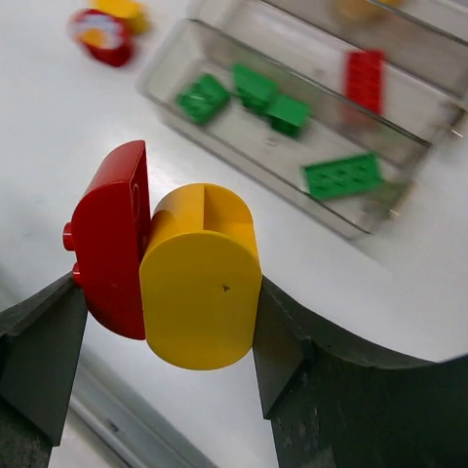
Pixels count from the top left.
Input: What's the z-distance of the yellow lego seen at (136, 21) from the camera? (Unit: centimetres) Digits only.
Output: 38.2
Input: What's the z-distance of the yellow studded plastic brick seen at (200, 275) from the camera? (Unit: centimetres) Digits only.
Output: 11.8
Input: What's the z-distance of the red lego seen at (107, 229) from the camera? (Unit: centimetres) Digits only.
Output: 11.4
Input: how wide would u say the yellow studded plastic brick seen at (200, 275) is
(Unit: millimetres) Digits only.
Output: 37
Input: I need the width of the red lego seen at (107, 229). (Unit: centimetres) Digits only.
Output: 2.6
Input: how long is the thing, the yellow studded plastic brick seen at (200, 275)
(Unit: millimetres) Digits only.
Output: 65
